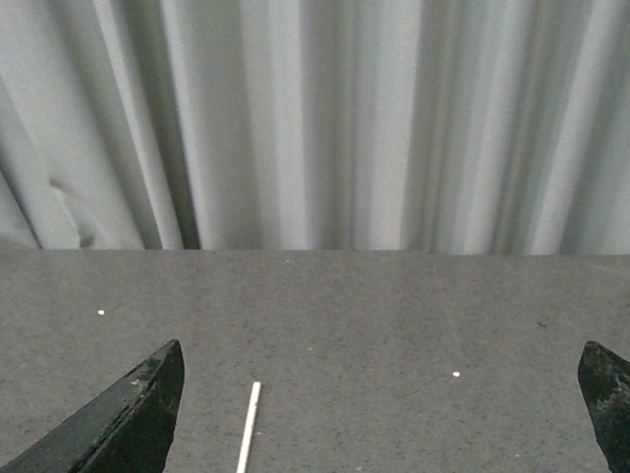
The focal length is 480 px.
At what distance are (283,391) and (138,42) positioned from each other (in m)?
0.436

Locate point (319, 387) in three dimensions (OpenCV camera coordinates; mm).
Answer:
(4, 146, 460)

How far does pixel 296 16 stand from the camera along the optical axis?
1.775ft

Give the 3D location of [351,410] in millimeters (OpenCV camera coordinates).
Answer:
(34, 160, 436)

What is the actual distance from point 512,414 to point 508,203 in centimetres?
33.4

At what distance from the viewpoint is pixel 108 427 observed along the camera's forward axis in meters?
0.073

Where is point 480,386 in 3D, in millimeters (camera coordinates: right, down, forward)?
(161, 145, 455)

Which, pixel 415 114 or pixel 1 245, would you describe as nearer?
pixel 415 114

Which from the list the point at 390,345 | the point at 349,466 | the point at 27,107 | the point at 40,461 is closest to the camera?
the point at 40,461

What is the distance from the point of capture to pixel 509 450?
0.393 m

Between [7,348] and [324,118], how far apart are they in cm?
44.9

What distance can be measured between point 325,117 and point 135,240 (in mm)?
329

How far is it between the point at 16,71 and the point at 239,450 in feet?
1.584

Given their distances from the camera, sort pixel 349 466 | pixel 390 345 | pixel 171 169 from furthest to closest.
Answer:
pixel 171 169 > pixel 390 345 > pixel 349 466

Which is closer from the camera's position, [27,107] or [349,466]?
[349,466]

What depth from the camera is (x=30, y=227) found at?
0.711m

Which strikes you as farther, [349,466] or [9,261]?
[9,261]

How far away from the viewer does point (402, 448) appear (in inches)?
15.74

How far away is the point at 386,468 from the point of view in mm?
384

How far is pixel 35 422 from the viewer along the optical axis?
437mm

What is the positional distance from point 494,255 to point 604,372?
610mm

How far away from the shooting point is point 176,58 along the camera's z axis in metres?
0.566

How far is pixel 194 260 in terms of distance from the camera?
66.7cm
